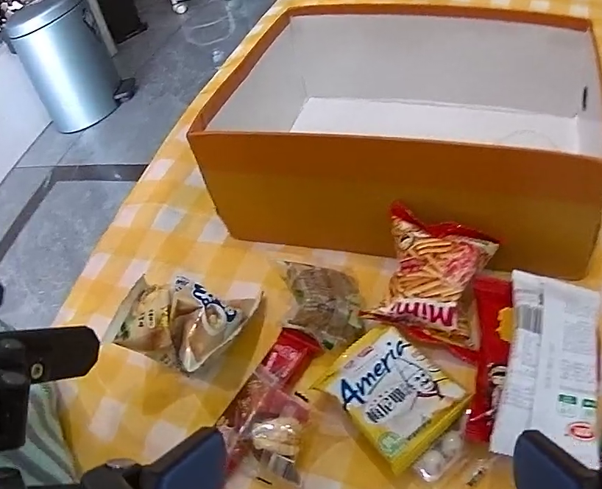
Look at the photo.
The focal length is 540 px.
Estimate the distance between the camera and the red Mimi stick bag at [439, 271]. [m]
0.347
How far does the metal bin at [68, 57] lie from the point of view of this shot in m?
1.388
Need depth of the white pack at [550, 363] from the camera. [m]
0.297
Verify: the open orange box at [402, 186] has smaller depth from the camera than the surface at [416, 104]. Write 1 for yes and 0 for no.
1
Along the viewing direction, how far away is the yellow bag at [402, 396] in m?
0.316
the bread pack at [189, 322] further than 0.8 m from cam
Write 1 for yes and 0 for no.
0
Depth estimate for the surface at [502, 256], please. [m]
0.385
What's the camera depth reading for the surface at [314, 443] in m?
0.340
